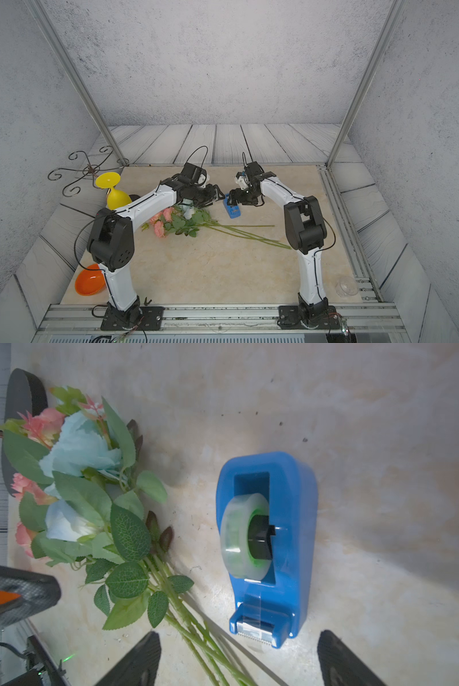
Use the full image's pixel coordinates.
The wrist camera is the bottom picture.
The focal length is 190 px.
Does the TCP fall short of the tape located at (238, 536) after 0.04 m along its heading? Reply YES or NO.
NO.

